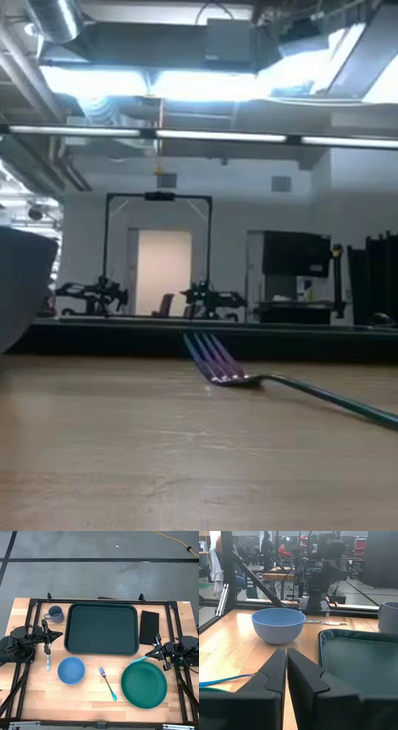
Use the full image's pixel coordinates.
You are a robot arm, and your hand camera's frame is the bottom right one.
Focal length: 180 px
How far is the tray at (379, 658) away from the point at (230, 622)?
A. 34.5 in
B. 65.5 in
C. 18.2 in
C.
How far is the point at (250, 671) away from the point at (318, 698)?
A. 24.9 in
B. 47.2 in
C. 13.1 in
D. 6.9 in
C.
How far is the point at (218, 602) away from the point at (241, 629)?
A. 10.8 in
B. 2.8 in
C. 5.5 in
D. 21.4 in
A.
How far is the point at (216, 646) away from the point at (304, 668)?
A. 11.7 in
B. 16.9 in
B.
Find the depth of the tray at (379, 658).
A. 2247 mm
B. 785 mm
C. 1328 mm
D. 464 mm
D.
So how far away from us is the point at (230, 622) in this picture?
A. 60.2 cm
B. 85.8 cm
A.
